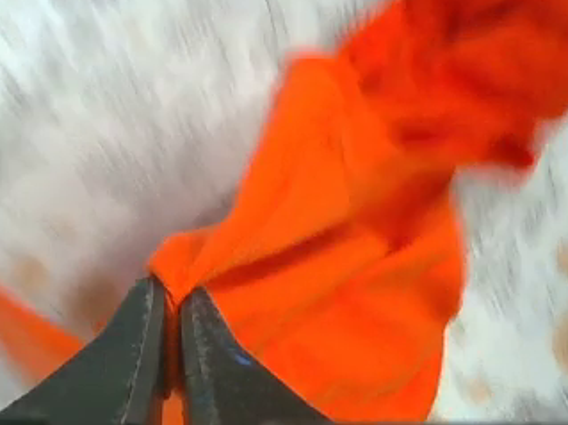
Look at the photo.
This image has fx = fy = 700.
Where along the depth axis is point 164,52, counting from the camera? 38.8 cm
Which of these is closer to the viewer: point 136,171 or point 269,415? Point 269,415
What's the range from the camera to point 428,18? 42.2 cm
